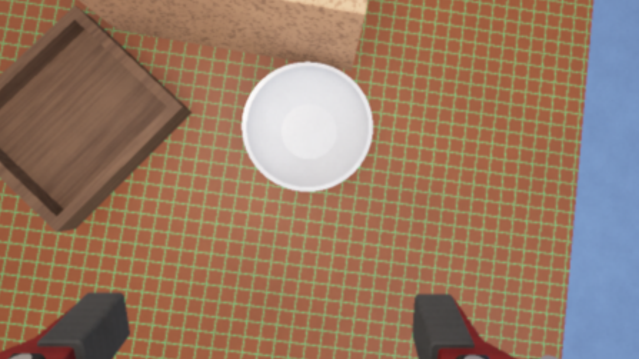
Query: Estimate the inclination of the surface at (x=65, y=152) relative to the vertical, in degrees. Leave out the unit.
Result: 90
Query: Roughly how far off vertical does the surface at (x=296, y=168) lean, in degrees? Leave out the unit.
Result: 51
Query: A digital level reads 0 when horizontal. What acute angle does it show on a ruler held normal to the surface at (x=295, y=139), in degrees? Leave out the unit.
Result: 90
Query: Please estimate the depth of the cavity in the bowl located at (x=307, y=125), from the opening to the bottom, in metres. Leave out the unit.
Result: 0.027
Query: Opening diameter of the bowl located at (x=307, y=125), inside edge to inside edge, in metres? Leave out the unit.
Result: 0.082
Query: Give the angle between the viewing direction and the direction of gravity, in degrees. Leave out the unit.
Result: 1
